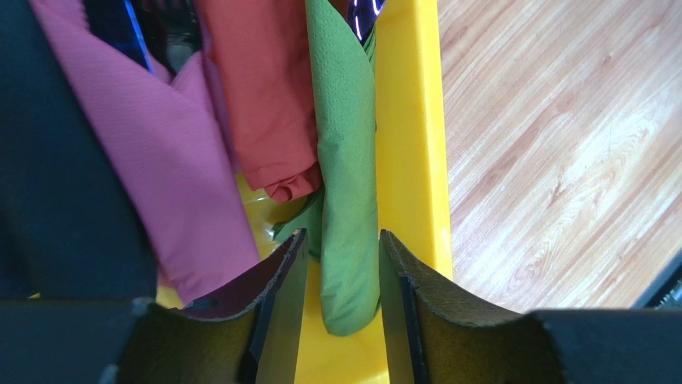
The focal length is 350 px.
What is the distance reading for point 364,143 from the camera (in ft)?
0.530

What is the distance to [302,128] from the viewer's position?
0.152 metres

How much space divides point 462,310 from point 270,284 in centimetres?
4.6

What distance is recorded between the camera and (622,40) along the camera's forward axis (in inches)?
10.69

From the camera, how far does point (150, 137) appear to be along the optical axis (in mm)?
136

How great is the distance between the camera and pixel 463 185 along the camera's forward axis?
252mm

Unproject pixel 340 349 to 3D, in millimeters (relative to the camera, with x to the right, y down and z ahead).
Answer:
(-3, 91, 204)

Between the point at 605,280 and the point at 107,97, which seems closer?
the point at 107,97

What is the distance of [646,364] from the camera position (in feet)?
0.099

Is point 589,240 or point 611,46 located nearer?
point 611,46

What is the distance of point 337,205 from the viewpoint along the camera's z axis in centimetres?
16.7

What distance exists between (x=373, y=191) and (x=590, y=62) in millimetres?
218

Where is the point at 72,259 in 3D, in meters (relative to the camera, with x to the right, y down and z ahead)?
(-0.109, 0.025, 0.136)

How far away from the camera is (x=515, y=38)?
23.6cm

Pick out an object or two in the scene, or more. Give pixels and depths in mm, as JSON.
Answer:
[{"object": "tray", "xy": [408, 144], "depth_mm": 171}]

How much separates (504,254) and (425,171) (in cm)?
16.4

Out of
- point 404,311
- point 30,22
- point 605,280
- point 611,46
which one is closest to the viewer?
point 404,311

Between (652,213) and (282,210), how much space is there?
0.375 metres
